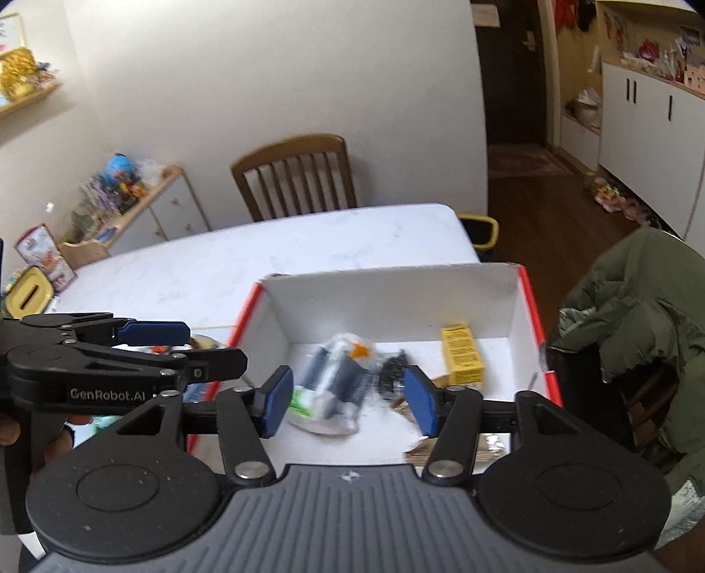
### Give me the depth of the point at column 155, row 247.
30.2 inches

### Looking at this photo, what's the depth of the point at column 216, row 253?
25.7 inches

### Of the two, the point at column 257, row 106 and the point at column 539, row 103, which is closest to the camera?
the point at column 257, row 106

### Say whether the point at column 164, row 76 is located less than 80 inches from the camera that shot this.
yep

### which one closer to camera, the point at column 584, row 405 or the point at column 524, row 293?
the point at column 524, row 293

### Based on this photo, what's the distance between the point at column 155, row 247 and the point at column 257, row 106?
28.1 inches

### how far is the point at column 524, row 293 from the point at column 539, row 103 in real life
117.3 inches

